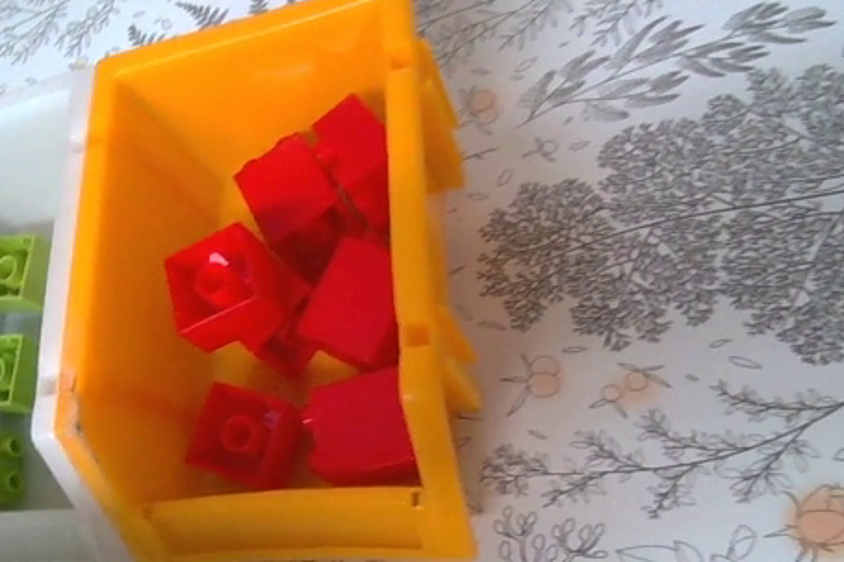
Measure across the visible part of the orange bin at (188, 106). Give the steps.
Real size ≈ 18.1 cm
Edge pixels: (257, 16), (269, 560)
Size in pixels = √((269 − 257)² + (560 − 16)²) = 544 px
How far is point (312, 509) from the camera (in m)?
0.224
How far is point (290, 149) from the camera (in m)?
0.278
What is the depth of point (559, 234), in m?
0.266
